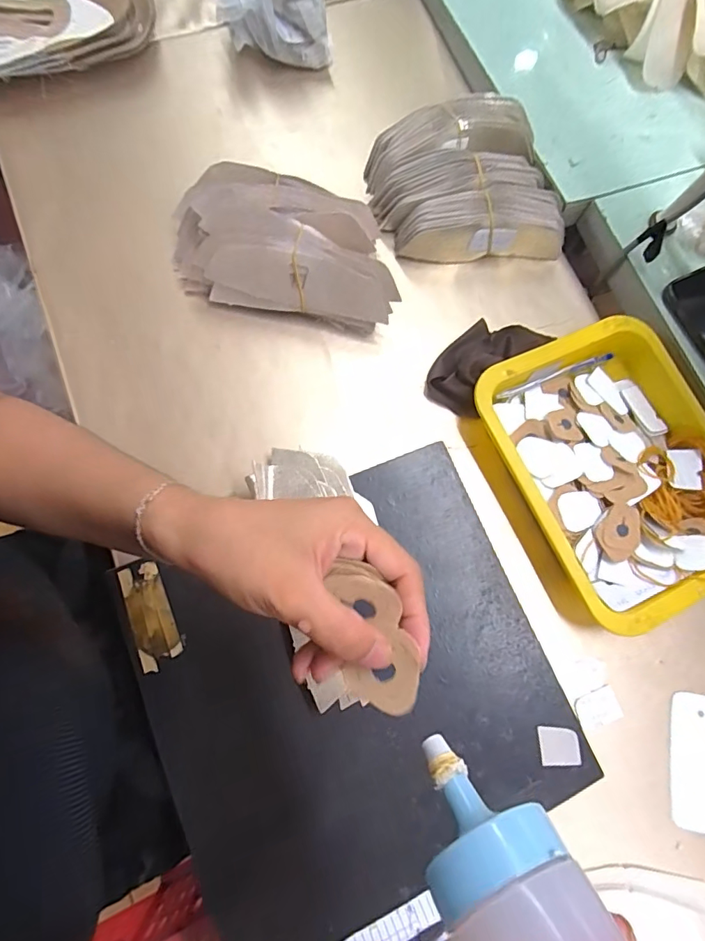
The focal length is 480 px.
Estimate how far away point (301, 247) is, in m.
0.43
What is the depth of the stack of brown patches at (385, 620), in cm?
22.0
